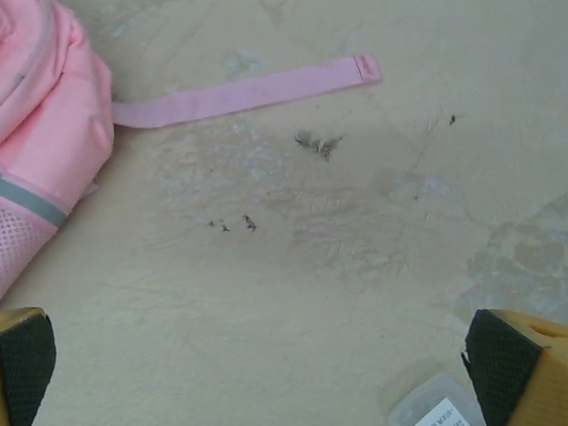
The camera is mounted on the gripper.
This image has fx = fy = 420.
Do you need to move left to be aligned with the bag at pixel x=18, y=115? yes
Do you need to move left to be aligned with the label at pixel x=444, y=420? no
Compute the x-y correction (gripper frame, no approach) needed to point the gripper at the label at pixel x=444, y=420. right 9.1 centimeters, then down 12.5 centimeters
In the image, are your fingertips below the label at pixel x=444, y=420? no
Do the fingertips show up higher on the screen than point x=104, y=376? yes
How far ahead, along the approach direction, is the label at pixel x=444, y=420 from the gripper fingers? 6.1 centimeters
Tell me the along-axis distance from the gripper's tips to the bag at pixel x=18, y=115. 17.2 centimeters
